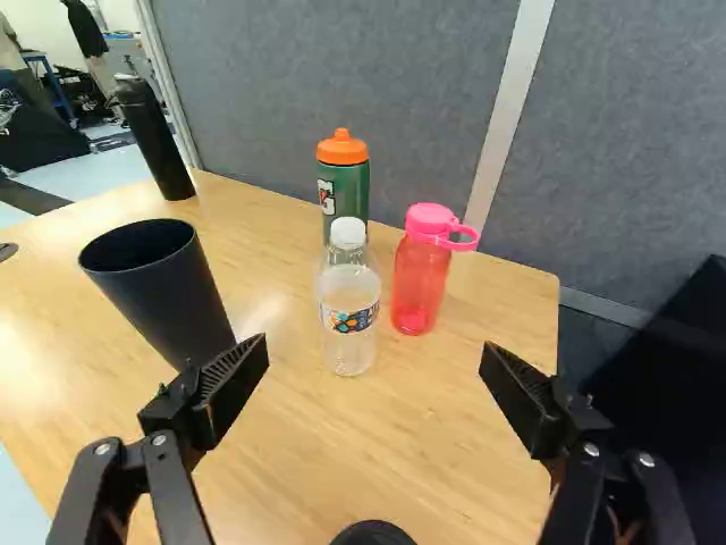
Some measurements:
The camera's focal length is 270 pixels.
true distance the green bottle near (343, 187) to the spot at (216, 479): 13.8 inches
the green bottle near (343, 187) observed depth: 14.5 inches
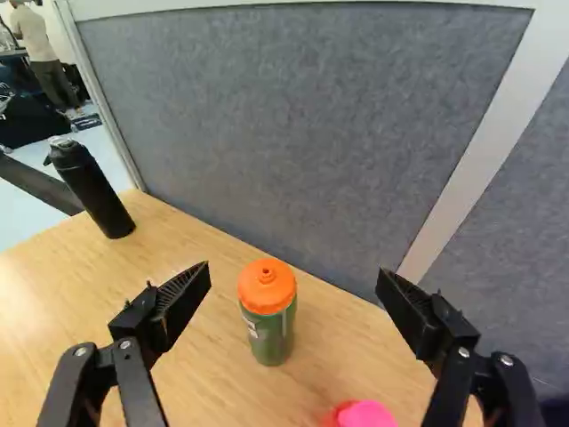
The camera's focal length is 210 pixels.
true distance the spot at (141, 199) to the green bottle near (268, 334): 26.6 inches
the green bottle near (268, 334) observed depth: 10.6 inches
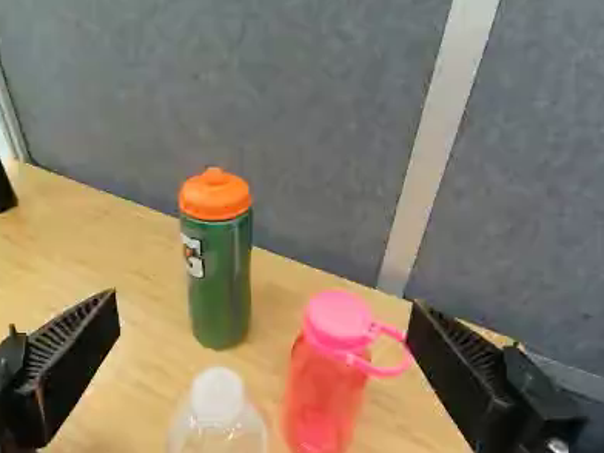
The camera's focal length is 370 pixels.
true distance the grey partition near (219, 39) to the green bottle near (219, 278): 13.1 inches
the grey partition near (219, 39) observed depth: 19.4 inches
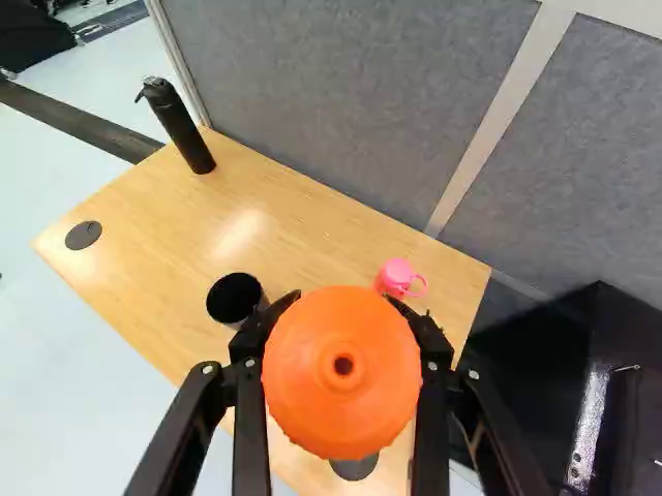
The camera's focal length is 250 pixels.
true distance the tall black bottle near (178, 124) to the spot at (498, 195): 30.6 inches
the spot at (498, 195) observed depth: 20.2 inches
